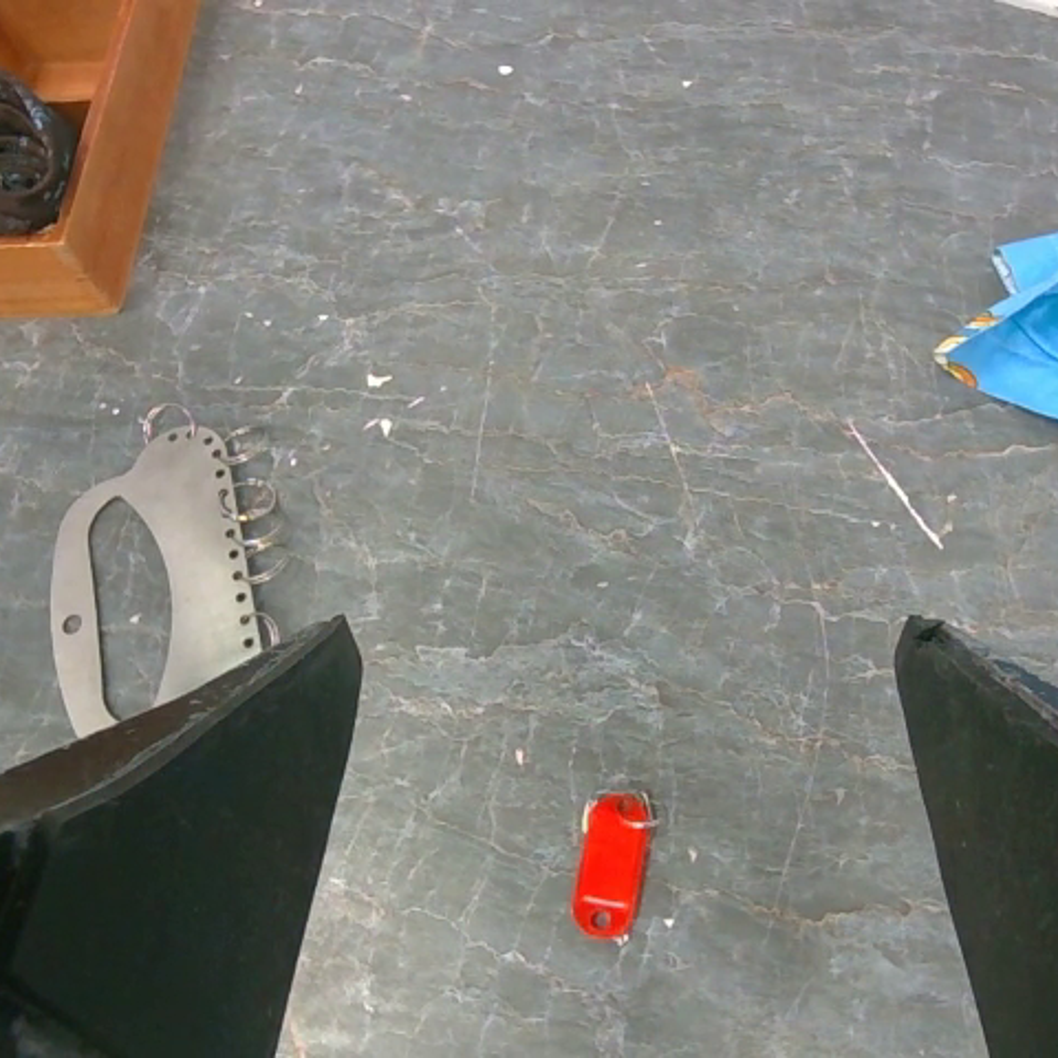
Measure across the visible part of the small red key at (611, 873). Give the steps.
Real span ≈ 4.9 cm
Endpoints: (604, 937), (622, 792)
Span in pixels = √((622 − 604)² + (937 − 792)²) = 146 px
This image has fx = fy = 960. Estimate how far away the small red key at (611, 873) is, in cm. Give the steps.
Distance = focal length × real span ÷ span in pixels = 960 × 4.9 ÷ 146 = 32.2 cm
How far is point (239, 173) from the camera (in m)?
0.48
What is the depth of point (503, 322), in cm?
43.9
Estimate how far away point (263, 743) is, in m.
0.11
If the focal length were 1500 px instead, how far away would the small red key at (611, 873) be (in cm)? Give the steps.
Distance = focal length × real span ÷ span in pixels = 1500 × 4.9 ÷ 146 = 50.3 cm
